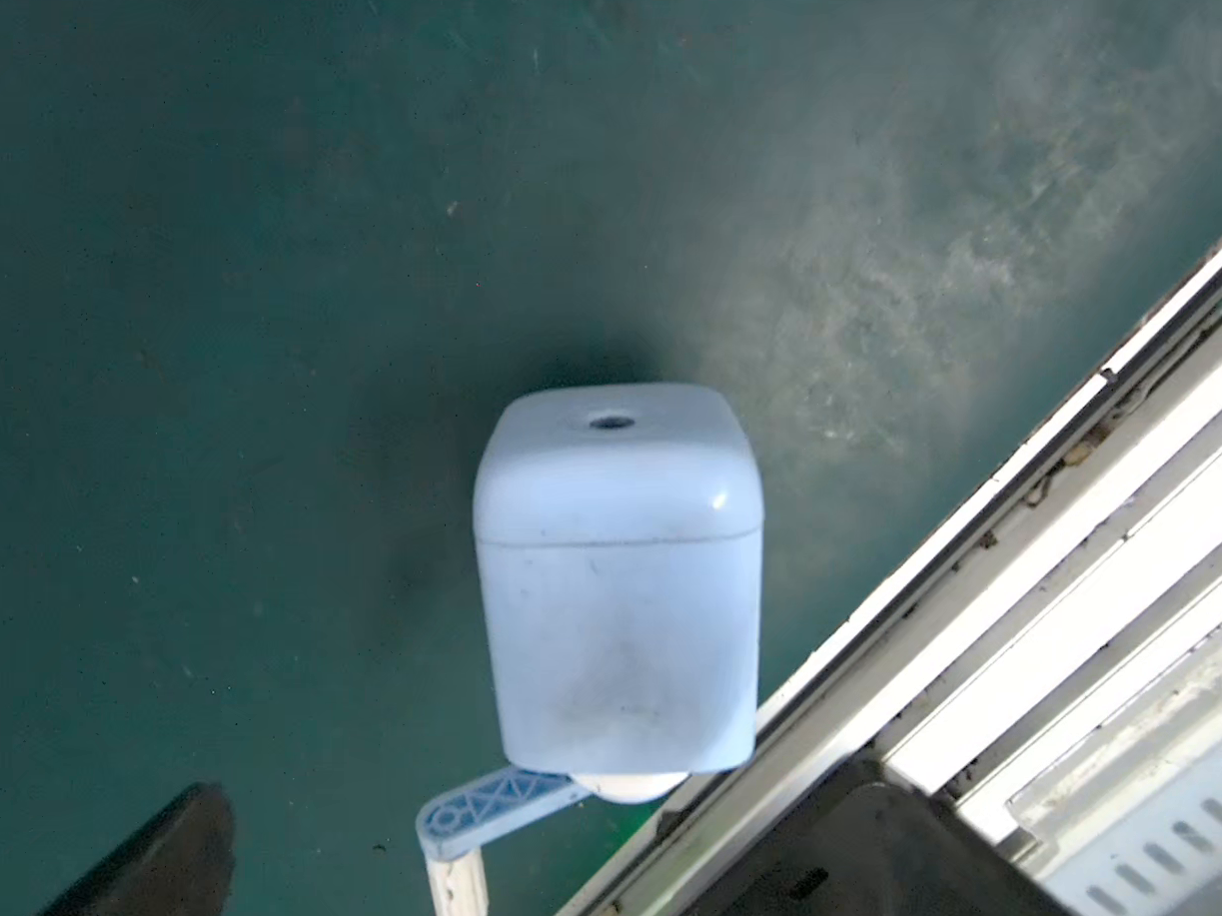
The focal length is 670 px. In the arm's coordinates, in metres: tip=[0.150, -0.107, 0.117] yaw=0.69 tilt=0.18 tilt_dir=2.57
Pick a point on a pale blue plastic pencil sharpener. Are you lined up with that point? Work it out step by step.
Pale blue plastic pencil sharpener: at (615, 588)
Where the gripper would land: (573, 706)
Gap right in the image ≈ 0.007 m
Gap up in the image ≈ 0.023 m
Image right, in the arm's axes = (cos(yaw), sin(yaw)) = (cos(0.69), sin(0.69)) = (0.771, 0.637)
Image up, in the arm's axes = (-sin(yaw), cos(yaw)) = (-0.637, 0.771)
Move = gap right · image right + gap up · image up = 0.007 · (0.771, 0.637) + 0.023 · (-0.637, 0.771) = (-0.009, 0.022) m
Goal = tip + move = (0.150, -0.107) + (-0.009, 0.022) = (0.141, -0.085) m
Length of the move = √((-0.009)² + 0.022²) = 0.024 m
Lined up (within 0.02 m)? 0.024 ≥ 0.02, so no
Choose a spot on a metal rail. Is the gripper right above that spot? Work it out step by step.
Metal rail: at (1161, 486)
Where the gripper would land: (573, 706)
Gap right in the image ≈ 0.161 m
Gap up in the image ≈ 0.013 m
Image right, in the arm's axes = (cos(yaw), sin(yaw)) = (cos(0.69), sin(0.69)) = (0.771, 0.637)
Image up, in the arm's axes = (-sin(yaw), cos(yaw)) = (-0.637, 0.771)
Move = gap right · image right + gap up · image up = 0.161 · (0.771, 0.637) + 0.013 · (-0.637, 0.771) = (0.116, 0.113) m
Goal = tip + move = (0.150, -0.107) + (0.116, 0.113) = (0.266, 0.006) m
Length of the move = √(0.116² + 0.113²) = 0.162 m
Lined up (within 0.02 m)? 0.162 ≥ 0.02, so no
